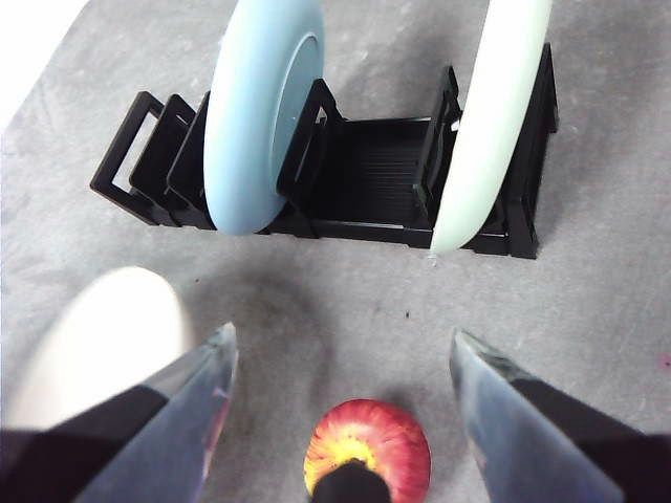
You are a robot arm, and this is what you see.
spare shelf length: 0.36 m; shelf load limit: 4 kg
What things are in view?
There is a black rack, a light blue plate, a pale green plate, a red and yellow apple, a blurry white rounded object and two gripper fingers.
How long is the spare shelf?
0.36 m
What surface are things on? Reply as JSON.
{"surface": "flat, mottled grey surface"}
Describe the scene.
A black rack on a grey surface holds a light blue plate and a pale green plate upright. A red and yellow apple sits nearer the camera, between two blurry gripper fingers. A blurry white rounded object is at the left.
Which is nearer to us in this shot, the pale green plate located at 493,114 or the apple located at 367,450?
the pale green plate
